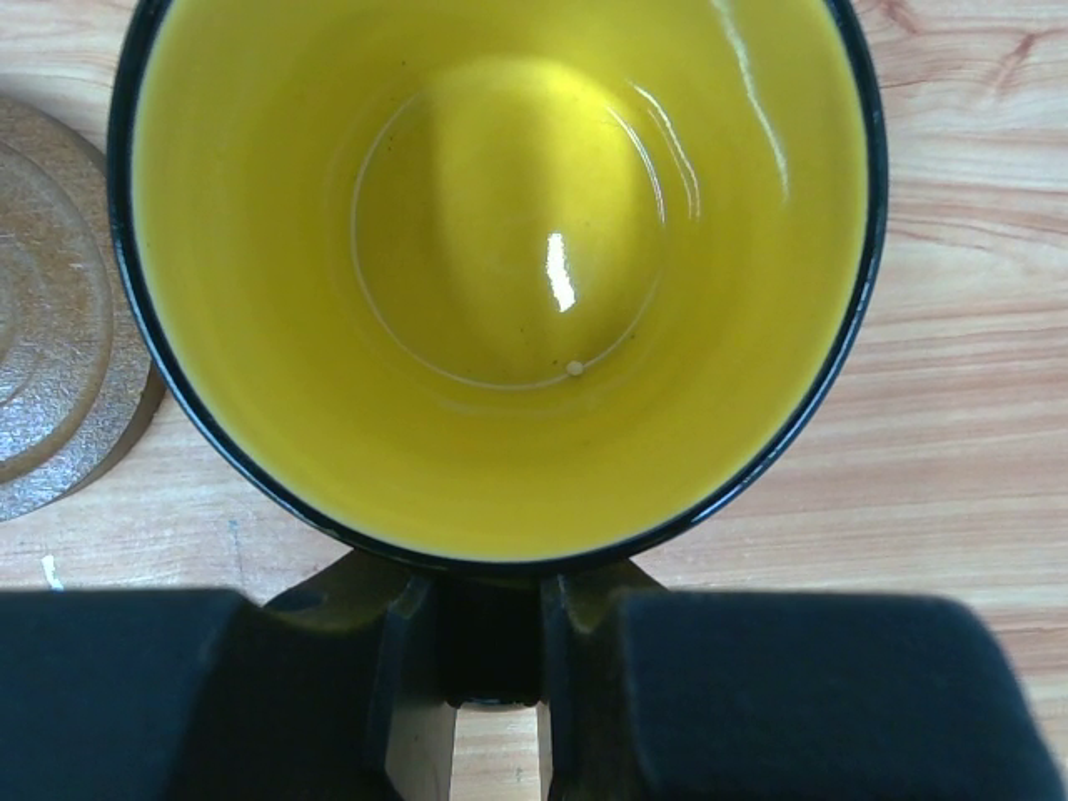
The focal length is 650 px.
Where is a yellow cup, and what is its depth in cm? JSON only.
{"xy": [498, 276], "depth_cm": 14.4}
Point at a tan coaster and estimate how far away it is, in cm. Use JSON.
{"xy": [79, 382], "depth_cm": 15.9}
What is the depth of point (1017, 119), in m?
0.179
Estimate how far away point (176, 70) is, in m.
0.077
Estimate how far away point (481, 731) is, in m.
0.106
